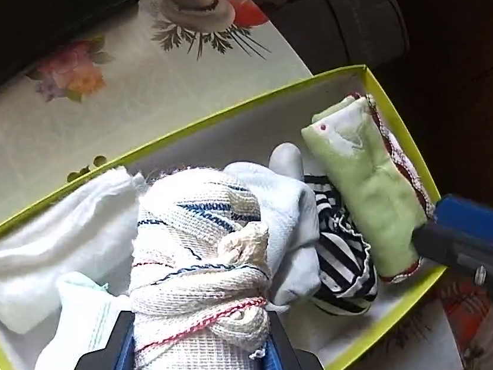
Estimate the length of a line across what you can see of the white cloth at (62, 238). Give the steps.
Physical span ≈ 3.7 cm
Endpoints: (44, 211), (86, 274)
Span in the image = sqrt((86 - 44)^2 + (274 - 211)^2) = 76 px
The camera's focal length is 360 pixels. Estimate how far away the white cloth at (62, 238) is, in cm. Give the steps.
Distance from the camera = focal length * physical span / span in the image = 360 * 3.7 / 76 = 17.5 cm
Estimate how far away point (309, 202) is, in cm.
16.9
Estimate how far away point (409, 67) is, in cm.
73.0
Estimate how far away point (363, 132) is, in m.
0.203
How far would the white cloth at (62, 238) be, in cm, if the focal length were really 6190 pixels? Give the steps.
Distance from the camera = focal length * physical span / span in the image = 6190 * 3.7 / 76 = 301.4 cm
